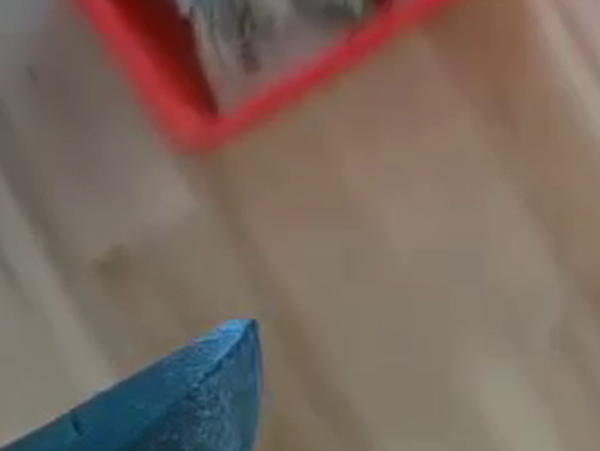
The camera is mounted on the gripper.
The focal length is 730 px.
Report the depth value at the spot at pixel (369, 385). I need it in inches. Approx. 8.5 inches
Give me the depth of the spot at pixel (433, 83). I need it in inches. Approx. 8.9 inches
dist the spot at pixel (333, 360) to the spot at pixel (498, 338)? I need it in inches. Approx. 2.0 inches
how far away is the spot at pixel (498, 338) from the camera in this shot
I need it in inches. Approx. 8.5 inches
Depth reading at the spot at pixel (371, 1)? I need it in inches. Approx. 8.0 inches
I'd like to know the distance between the spot at pixel (375, 101) and the spot at pixel (371, 1). I need it in inches. Approx. 1.3 inches
depth from camera for the spot at pixel (375, 101)
I need it in inches. Approx. 8.9 inches
